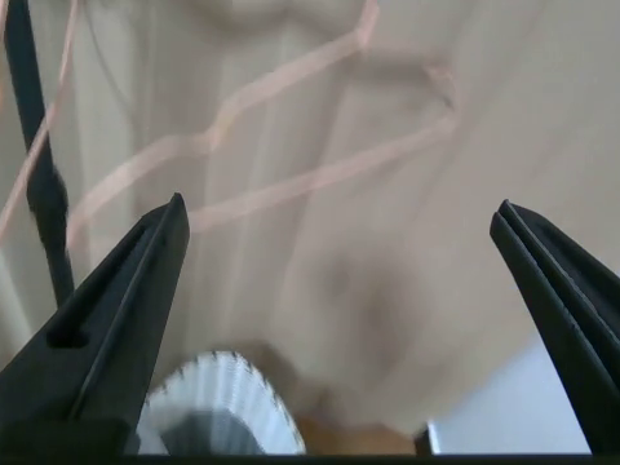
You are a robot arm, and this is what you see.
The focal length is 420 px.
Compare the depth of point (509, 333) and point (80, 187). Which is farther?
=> Point (509, 333)
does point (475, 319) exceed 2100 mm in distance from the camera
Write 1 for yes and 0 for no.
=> 0
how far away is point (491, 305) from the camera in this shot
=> 814 mm
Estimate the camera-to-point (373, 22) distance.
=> 518 mm
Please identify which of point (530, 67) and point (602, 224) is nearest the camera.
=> Point (530, 67)
